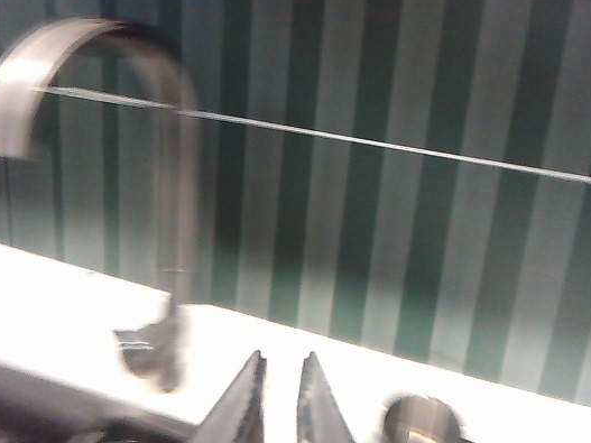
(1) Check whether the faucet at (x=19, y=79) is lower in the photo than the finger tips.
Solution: no
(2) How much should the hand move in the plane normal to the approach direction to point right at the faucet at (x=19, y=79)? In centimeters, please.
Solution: left 19.6 centimeters and down 3.7 centimeters
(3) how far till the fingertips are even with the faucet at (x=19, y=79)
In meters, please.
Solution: 0.240 meters
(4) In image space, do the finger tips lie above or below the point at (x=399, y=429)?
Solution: above
